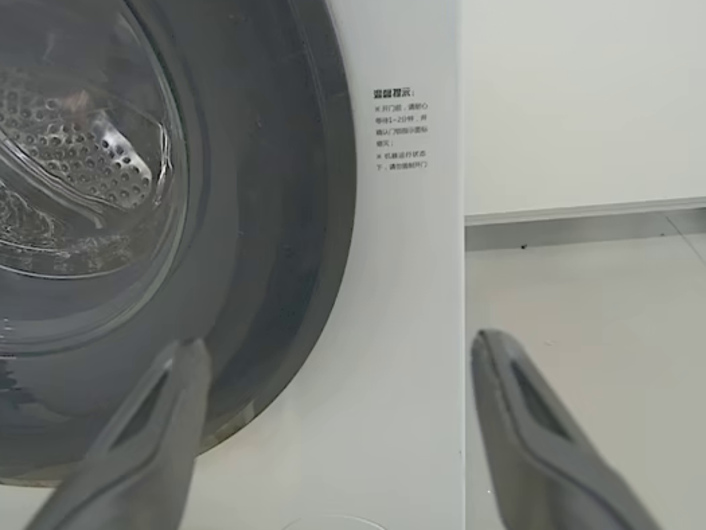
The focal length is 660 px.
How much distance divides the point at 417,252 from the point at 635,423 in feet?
1.636

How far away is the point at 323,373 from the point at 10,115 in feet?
0.872

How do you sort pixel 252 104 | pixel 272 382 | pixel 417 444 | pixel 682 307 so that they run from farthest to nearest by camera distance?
pixel 682 307, pixel 417 444, pixel 272 382, pixel 252 104

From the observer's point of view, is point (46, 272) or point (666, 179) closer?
point (46, 272)

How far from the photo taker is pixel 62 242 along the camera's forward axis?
47.3 cm

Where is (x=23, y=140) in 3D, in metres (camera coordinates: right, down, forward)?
(-0.217, -0.082, 0.435)

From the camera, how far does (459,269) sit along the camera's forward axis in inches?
16.21

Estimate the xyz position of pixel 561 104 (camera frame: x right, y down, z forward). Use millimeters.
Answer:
(308, -239, 993)

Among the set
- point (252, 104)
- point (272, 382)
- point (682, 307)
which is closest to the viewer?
point (252, 104)

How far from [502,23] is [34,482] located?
0.803 meters

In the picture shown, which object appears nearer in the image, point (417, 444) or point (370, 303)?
point (370, 303)

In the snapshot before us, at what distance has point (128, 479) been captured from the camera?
0.263 ft

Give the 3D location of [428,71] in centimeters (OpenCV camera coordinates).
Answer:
(3.9, -10.2, 35.2)

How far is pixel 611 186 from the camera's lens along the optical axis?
1.062 m

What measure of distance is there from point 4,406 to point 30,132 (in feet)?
0.606

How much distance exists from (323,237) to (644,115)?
2.702 feet

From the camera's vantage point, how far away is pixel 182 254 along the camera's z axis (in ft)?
1.346

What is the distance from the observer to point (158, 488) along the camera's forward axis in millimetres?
84

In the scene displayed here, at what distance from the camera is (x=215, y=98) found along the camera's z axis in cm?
34.8

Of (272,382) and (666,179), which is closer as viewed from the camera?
(272,382)

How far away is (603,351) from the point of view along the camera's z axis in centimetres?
88.3

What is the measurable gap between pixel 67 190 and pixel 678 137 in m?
0.912

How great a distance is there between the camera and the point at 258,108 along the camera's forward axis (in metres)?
0.338
